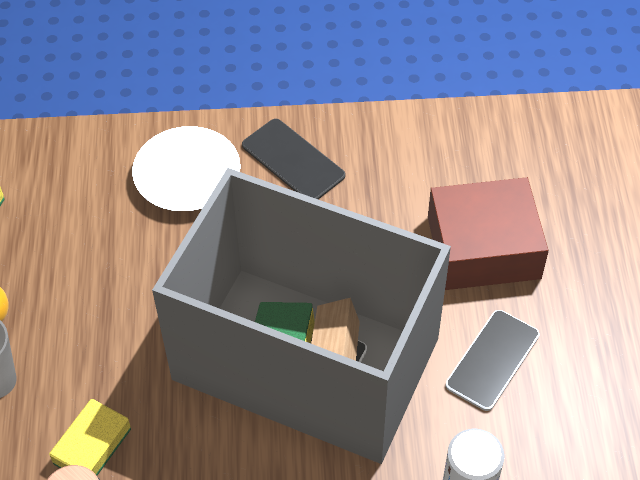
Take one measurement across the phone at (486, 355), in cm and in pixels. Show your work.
Actual span ≈ 6.9 cm
Edge pixels: (471, 345), (514, 374)
Span in the image = √((514 - 471)² + (374 - 345)²) = 52 px
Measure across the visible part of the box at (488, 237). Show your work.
Actual span ≈ 14.3 cm
Edge pixels: (482, 182), (494, 284)
Span in the image = √((494 - 482)² + (284 - 182)²) = 103 px
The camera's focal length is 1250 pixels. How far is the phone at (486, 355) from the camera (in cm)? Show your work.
Distance = focal length · actual span / span in the image = 1250 · 6.9 / 52 = 165.9 cm
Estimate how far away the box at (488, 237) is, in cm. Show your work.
Distance = focal length · actual span / span in the image = 1250 · 14.3 / 103 = 173.5 cm
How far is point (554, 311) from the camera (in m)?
1.71
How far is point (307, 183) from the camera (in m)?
1.83
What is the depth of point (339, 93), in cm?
281.3
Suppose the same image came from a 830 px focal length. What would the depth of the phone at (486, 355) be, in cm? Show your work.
Distance = focal length · actual span / span in the image = 830 · 6.9 / 52 = 110.1 cm
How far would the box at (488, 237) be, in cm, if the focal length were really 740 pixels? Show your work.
Distance = focal length · actual span / span in the image = 740 · 14.3 / 103 = 102.7 cm
